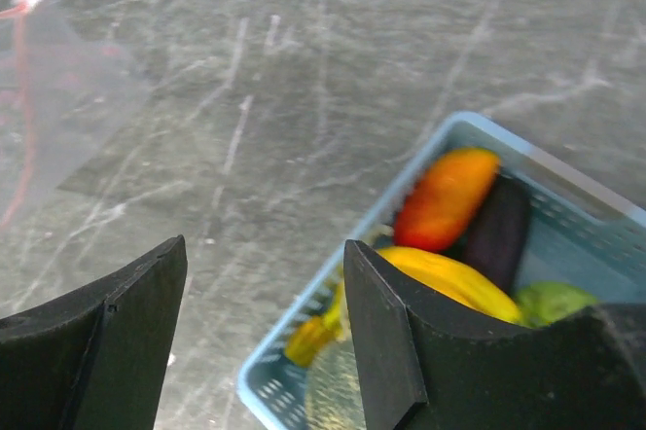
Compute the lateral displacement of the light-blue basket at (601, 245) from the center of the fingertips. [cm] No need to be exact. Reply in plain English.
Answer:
The horizontal offset in the image from the tool tip to the light-blue basket is 27cm right.
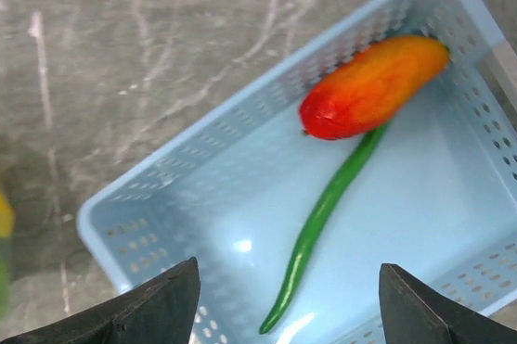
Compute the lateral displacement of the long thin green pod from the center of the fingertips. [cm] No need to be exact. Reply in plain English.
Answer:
The horizontal offset in the image from the tool tip to the long thin green pod is 4cm right.
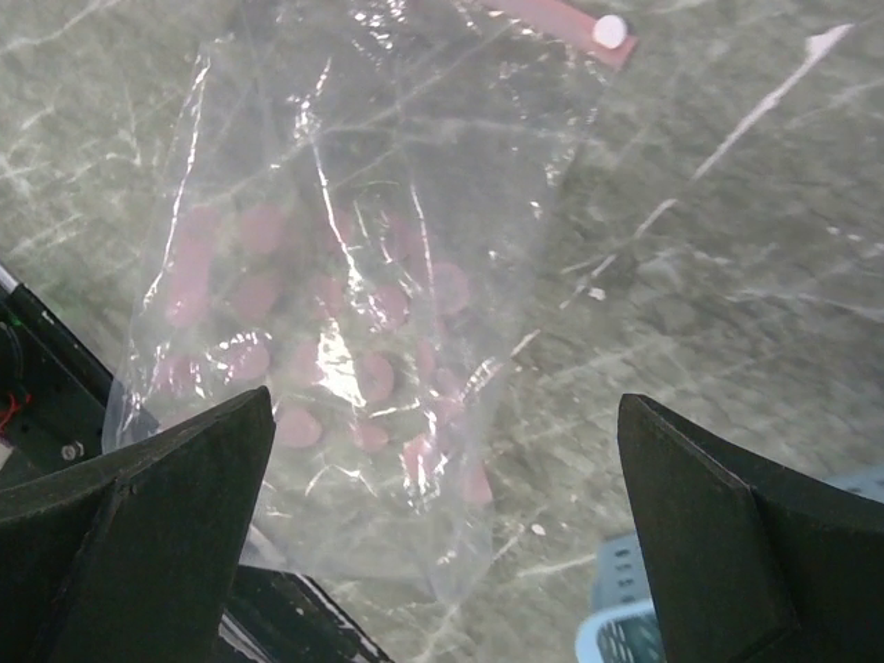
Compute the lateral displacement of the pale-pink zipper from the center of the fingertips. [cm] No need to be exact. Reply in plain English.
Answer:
The horizontal offset in the image from the tool tip to the pale-pink zipper is 5cm right.
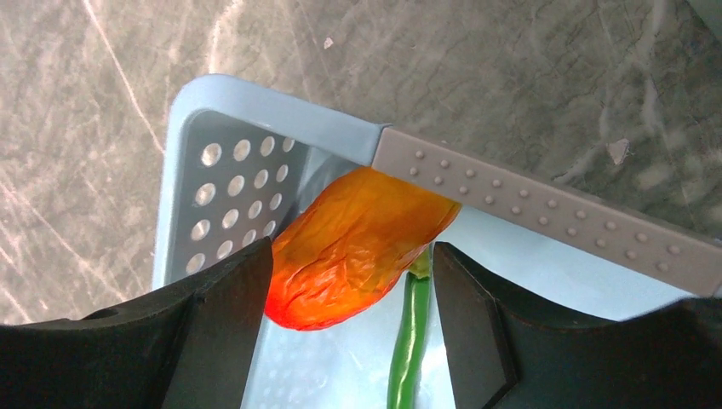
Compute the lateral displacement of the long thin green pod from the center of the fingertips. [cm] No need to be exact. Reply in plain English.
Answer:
The horizontal offset in the image from the tool tip to the long thin green pod is 3cm right.
